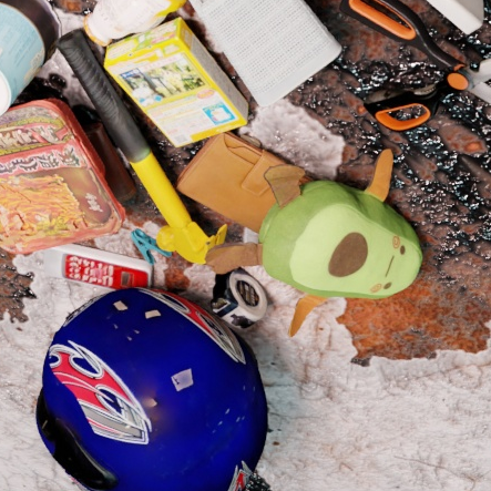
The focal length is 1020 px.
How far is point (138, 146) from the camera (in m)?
1.06
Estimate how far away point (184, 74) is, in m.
1.00
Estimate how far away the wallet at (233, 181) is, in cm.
110.0
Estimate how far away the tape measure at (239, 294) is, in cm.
118.8
